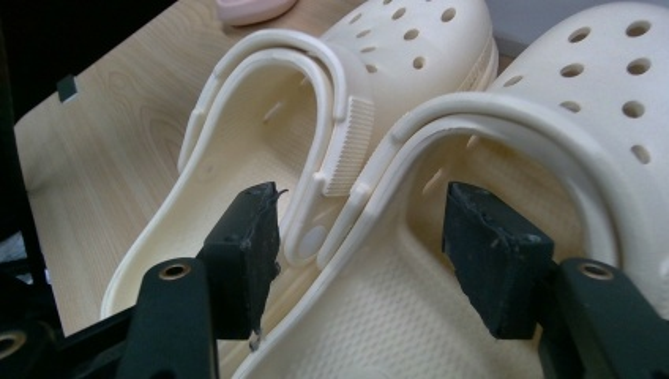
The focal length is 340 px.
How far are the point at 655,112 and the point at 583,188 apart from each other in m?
0.06

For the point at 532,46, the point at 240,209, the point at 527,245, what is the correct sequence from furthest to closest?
the point at 532,46 → the point at 240,209 → the point at 527,245

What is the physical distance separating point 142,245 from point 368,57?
0.16 m

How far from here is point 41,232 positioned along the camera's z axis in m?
0.28

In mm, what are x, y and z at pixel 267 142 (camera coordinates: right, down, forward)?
(-41, -29, 213)

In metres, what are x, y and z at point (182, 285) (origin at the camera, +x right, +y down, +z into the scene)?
(-0.029, 0.019, 0.066)

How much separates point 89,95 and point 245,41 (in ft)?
1.05

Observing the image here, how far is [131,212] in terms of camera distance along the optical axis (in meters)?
0.26

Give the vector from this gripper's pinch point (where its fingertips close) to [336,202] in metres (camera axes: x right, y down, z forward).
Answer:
(-0.008, -0.001, 0.022)

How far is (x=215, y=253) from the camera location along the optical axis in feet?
0.24

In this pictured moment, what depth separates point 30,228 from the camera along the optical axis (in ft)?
0.96

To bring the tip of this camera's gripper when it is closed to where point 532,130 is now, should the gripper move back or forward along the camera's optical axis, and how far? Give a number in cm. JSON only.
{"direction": "back", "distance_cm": 2.5}

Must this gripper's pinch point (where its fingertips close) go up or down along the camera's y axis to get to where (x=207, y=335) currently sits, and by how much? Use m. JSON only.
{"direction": "down", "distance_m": 0.017}

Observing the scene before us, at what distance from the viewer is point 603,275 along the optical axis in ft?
0.21

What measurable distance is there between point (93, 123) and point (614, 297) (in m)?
0.41

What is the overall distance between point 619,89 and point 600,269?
0.09m

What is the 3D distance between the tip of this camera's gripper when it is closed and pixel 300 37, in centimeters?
7.2

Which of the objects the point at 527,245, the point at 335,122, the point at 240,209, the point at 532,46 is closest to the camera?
the point at 527,245

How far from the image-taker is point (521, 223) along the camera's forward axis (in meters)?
0.07

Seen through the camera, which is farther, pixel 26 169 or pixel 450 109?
pixel 26 169

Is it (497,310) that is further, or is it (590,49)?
(590,49)

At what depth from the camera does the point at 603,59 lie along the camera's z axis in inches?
5.21

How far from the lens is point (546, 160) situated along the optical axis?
8.7cm

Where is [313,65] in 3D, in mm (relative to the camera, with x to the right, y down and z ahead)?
(-8, -47, 131)

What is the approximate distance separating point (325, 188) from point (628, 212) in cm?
8.6

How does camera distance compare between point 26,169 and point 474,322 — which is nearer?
point 474,322

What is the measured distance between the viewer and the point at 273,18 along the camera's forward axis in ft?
1.11
